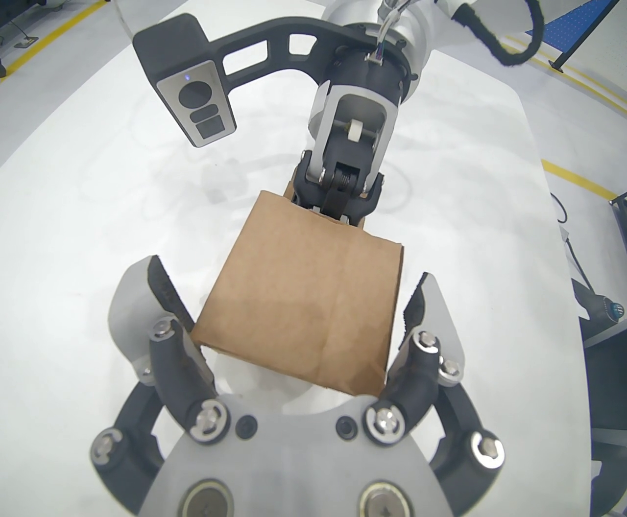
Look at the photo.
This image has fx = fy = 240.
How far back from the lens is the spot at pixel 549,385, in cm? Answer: About 19.2 cm.
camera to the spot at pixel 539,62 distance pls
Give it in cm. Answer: About 188.8 cm.
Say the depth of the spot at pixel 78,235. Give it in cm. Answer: About 17.3 cm.
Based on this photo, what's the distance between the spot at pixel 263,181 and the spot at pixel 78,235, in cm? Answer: About 15.6 cm.
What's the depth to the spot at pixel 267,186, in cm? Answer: About 22.0 cm.
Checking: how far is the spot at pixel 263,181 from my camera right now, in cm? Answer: About 22.1 cm.
